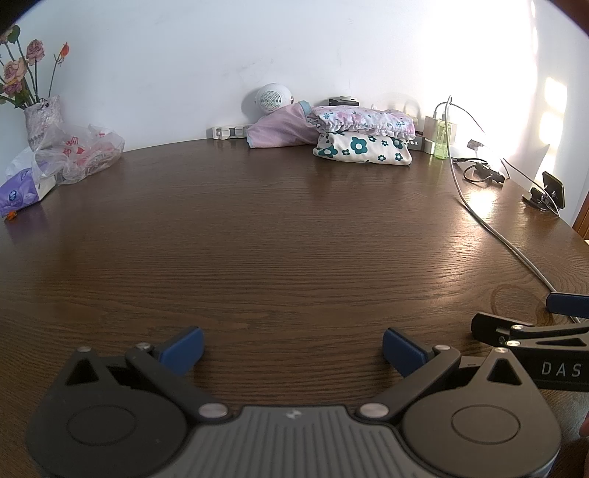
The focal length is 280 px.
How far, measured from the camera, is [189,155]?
48.6 centimetres

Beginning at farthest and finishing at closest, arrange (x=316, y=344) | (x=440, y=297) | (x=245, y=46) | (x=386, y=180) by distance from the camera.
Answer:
(x=245, y=46) > (x=386, y=180) > (x=440, y=297) > (x=316, y=344)

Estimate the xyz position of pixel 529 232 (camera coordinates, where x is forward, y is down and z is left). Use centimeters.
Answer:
(28.2, -4.6, -33.2)

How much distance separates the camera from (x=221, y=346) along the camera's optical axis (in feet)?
0.518

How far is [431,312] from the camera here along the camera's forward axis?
178 millimetres

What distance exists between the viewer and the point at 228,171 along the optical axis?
39.6cm

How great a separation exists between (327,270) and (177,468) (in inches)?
7.28

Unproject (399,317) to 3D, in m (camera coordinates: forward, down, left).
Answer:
(0.175, 0.036, -0.071)

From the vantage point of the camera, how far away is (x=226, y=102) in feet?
1.853

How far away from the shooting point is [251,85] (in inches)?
21.42

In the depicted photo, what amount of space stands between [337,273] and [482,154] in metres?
0.616

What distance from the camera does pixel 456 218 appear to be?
0.293 m

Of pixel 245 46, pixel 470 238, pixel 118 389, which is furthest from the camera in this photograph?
pixel 245 46

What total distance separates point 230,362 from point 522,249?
333mm

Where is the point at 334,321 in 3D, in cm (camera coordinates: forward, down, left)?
(17.4, 3.7, -2.5)

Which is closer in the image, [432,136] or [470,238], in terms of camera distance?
[470,238]

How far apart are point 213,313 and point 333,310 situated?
0.081 metres

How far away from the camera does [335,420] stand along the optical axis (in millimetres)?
56

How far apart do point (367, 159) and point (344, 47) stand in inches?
13.47

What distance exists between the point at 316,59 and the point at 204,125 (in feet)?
1.041

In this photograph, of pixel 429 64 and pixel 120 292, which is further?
pixel 429 64

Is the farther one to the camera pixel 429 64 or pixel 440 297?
pixel 429 64

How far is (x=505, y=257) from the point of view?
9.17 inches
